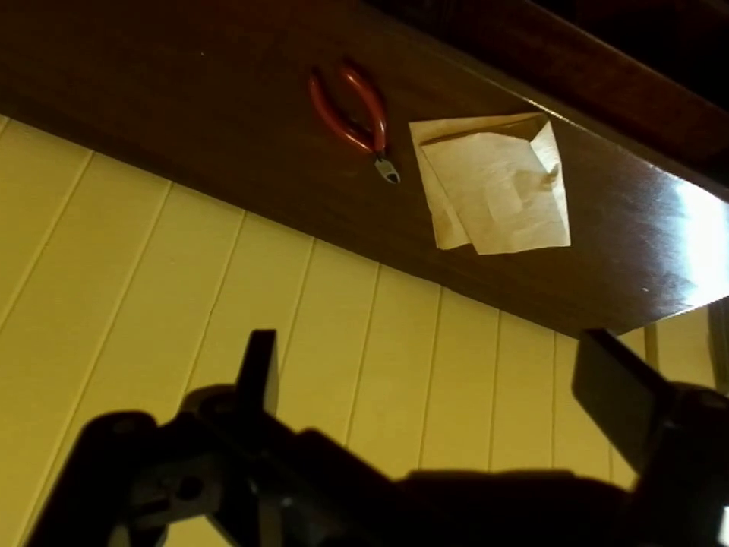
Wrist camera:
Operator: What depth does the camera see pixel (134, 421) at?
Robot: 10.3 centimetres.
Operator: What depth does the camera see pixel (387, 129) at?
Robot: 44.5 centimetres.
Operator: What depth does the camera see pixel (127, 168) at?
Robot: 54.5 centimetres.
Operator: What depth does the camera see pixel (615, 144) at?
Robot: 42.0 centimetres.
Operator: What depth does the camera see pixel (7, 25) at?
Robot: 41.2 centimetres.
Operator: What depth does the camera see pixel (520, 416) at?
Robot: 65.2 centimetres.
